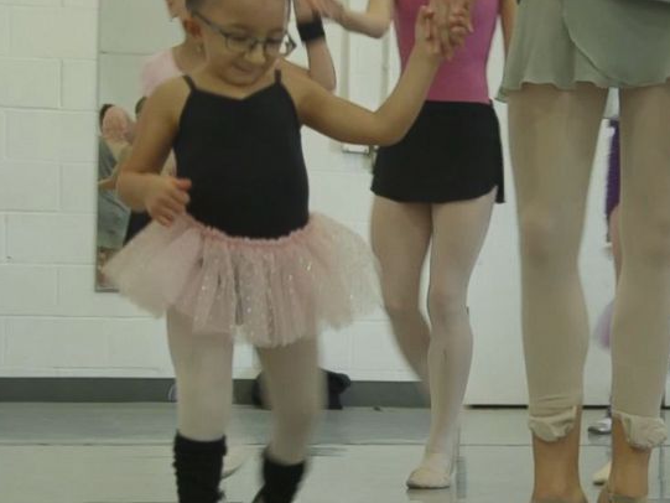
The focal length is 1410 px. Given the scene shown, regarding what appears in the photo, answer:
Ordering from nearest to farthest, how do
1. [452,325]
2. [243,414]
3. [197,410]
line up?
[197,410] < [452,325] < [243,414]

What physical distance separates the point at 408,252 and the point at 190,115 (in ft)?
4.71

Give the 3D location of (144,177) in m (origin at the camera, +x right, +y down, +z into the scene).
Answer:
(-0.29, -0.11, 2.16)

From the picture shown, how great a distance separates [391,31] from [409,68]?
14.5ft

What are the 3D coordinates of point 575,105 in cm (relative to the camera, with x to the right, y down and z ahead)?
(39, -24, 229)

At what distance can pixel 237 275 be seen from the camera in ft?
7.18

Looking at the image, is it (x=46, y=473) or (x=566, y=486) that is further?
(x=46, y=473)

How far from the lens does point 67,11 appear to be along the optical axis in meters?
6.59

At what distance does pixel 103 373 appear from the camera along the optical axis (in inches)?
260

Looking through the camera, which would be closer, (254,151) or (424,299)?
(254,151)

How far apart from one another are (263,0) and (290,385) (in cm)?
62

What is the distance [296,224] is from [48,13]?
4634 millimetres

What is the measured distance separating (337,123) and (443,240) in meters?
1.24

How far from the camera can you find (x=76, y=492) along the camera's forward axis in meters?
3.31

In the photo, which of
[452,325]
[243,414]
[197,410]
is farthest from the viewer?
[243,414]

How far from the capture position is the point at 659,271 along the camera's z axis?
2287 millimetres

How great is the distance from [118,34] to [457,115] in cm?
338

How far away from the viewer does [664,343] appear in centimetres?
230

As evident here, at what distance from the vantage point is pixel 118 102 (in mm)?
6573

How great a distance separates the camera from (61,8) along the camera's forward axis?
6.59 metres

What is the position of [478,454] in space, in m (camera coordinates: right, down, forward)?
(0.44, 0.62, 4.31)

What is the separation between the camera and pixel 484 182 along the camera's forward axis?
3.51 meters

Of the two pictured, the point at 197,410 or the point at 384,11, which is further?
the point at 384,11
